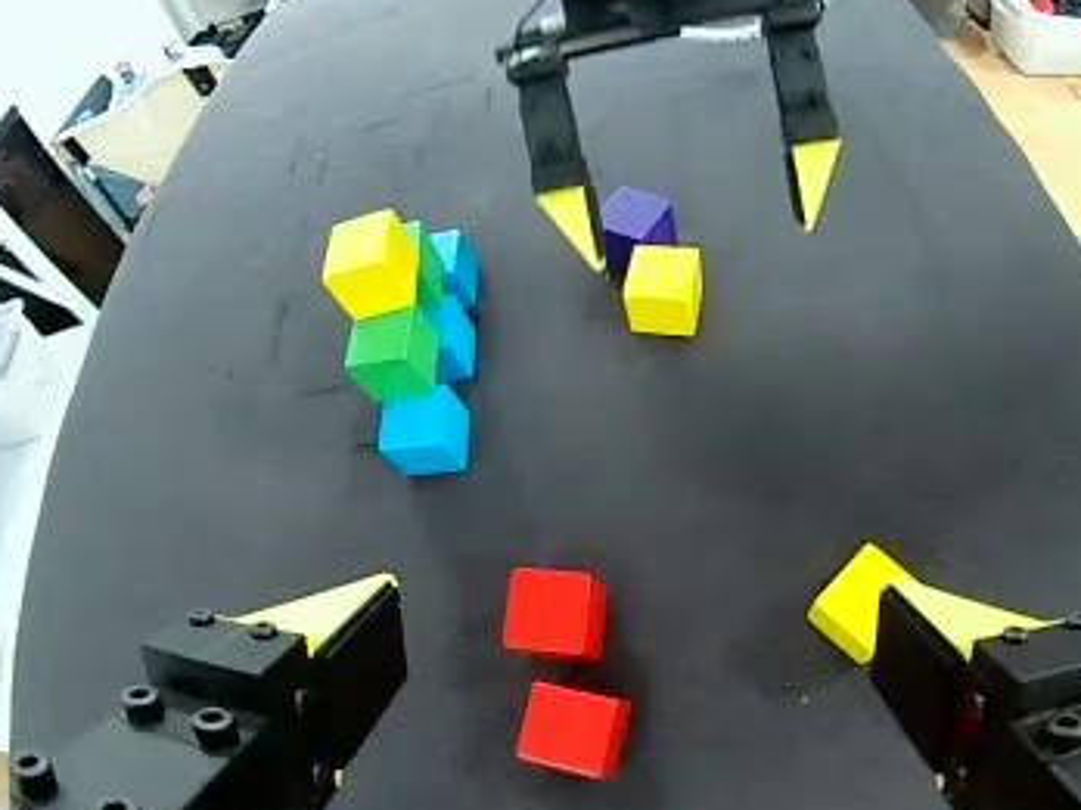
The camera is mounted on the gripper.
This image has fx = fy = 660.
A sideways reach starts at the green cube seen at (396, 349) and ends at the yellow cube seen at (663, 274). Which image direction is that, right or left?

Right.

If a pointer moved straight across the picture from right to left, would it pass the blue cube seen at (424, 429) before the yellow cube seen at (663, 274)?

No.

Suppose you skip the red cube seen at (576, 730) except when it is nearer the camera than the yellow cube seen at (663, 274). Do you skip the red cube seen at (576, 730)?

No.

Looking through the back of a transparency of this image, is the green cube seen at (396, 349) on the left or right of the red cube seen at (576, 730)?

Right.

